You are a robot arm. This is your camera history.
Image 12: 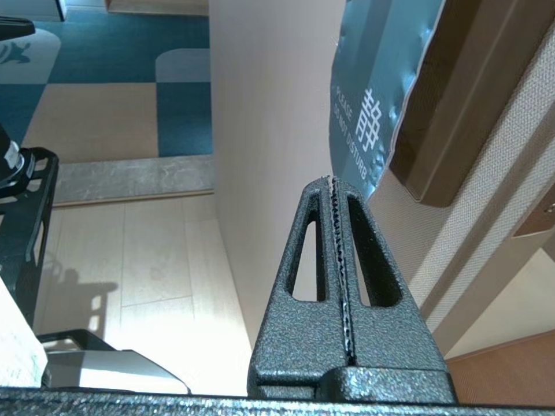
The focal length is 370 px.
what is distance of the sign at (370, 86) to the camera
173 mm
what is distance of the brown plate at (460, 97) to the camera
175 mm
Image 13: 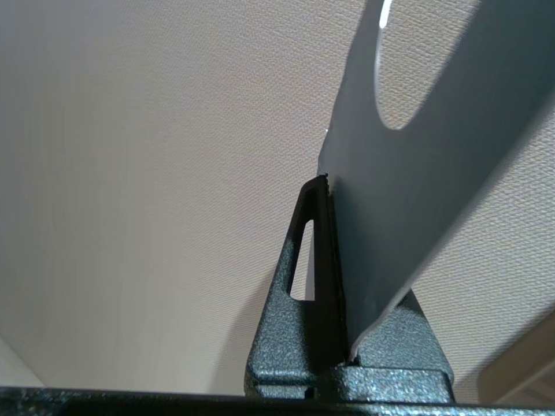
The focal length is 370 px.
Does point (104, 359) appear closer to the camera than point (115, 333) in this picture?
nope
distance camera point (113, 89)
217 mm
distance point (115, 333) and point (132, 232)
186 mm
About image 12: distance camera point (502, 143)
176 mm
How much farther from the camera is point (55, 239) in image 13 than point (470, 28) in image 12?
232 mm
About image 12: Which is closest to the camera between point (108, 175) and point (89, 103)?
point (108, 175)
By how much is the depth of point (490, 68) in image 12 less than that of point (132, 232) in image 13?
116 mm
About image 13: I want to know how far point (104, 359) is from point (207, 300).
317 mm
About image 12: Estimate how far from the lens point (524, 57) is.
155 mm
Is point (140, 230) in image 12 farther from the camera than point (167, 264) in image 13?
yep
